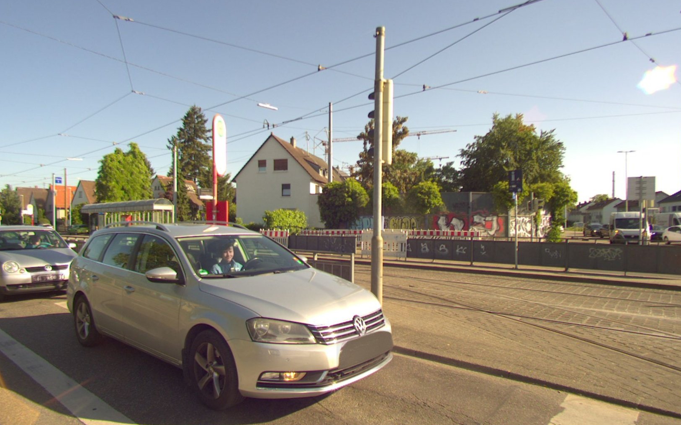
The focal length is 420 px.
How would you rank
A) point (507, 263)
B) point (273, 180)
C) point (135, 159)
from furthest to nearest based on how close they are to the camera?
point (135, 159) → point (273, 180) → point (507, 263)

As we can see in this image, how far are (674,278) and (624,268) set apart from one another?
42.2 inches

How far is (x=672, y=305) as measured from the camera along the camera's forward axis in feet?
27.5

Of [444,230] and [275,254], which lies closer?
[275,254]

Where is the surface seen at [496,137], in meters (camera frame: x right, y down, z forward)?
(17.74, -8.34, 48.89)

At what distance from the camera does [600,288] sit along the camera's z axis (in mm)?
10440

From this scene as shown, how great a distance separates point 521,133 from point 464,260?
42025 mm

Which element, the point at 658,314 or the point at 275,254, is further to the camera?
the point at 658,314

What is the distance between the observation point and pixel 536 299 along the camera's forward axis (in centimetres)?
899

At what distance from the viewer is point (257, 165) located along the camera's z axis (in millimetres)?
48374

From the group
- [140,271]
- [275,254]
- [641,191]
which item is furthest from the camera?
[641,191]

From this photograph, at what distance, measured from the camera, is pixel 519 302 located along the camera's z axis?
8.57 metres

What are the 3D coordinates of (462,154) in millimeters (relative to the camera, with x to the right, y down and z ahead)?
(16760, -7691, 58487)

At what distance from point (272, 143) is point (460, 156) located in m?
26.8

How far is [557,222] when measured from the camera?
1256 inches

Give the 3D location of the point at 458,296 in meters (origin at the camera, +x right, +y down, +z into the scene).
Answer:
(2.60, 1.80, 9.26)

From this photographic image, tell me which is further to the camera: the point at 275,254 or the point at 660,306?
the point at 660,306

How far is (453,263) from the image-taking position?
1473cm

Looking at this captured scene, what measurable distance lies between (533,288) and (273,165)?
131 feet

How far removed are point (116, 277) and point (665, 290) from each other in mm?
11134

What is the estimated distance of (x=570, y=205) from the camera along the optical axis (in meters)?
31.4

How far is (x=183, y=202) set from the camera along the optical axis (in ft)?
219

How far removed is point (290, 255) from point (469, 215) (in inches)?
995
